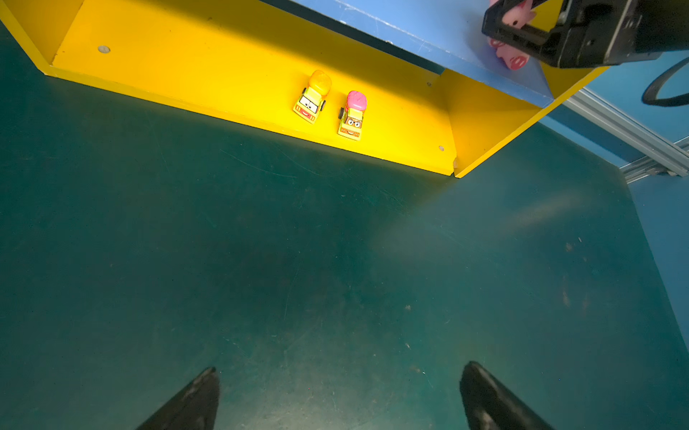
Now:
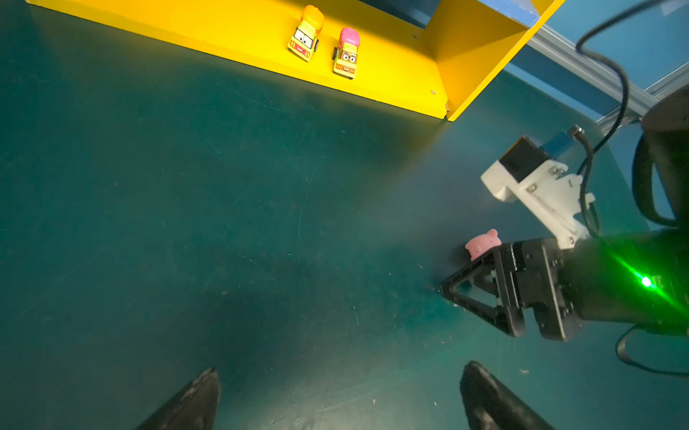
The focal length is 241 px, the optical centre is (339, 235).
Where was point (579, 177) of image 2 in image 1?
moved
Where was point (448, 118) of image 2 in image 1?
[455, 175]
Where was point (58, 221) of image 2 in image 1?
[56, 306]
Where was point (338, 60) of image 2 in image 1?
[343, 124]
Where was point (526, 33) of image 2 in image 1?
[541, 111]
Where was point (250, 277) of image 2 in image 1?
[232, 361]
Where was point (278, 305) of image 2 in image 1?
[257, 392]
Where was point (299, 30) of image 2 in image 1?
[305, 97]
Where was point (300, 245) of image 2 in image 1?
[286, 326]
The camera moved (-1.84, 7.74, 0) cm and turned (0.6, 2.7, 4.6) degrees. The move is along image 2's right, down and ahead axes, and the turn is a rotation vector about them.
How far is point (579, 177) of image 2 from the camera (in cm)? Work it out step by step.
Match in image 1: it moved, so can't triangulate
Depth ≈ 17.9 cm
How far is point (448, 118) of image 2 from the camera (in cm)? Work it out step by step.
Match in image 1: (455, 175)
Lens distortion: small, but non-square pixels can throw off triangulation
Depth ≈ 38.4 cm
